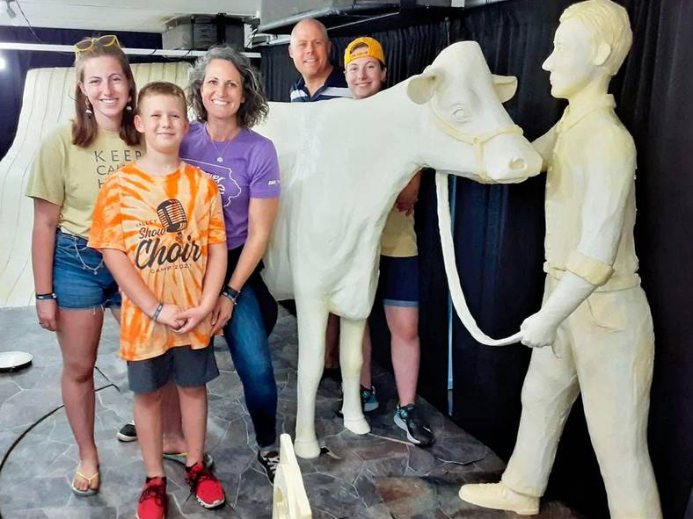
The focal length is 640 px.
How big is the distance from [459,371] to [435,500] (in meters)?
0.65

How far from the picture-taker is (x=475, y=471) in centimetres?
225

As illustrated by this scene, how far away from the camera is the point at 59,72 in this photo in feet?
18.1

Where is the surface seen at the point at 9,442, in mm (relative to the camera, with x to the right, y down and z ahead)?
(-1243, 674, 2339)

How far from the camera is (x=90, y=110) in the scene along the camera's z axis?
1794 mm

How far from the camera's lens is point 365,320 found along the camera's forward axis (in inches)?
88.3

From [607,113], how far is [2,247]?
4676 mm

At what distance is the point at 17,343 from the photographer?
329 cm

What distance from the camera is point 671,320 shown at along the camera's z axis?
171 centimetres

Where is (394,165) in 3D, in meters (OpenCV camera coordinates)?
(0.15, -0.29, 1.93)

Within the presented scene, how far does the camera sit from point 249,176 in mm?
1905

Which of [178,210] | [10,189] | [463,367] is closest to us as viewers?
[178,210]

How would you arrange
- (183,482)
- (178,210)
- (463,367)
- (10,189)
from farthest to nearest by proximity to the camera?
(10,189)
(463,367)
(183,482)
(178,210)

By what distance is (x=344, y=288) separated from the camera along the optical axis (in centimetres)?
210

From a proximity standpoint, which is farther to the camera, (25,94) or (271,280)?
(25,94)

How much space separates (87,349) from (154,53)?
317cm

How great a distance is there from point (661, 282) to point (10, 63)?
584cm

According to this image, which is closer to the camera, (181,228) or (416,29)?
(181,228)

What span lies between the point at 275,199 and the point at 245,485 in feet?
3.15

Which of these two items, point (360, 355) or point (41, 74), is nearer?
point (360, 355)

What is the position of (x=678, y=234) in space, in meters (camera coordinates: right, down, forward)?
(0.87, -0.06, 1.66)

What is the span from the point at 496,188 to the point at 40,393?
6.85ft

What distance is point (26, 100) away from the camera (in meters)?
5.57
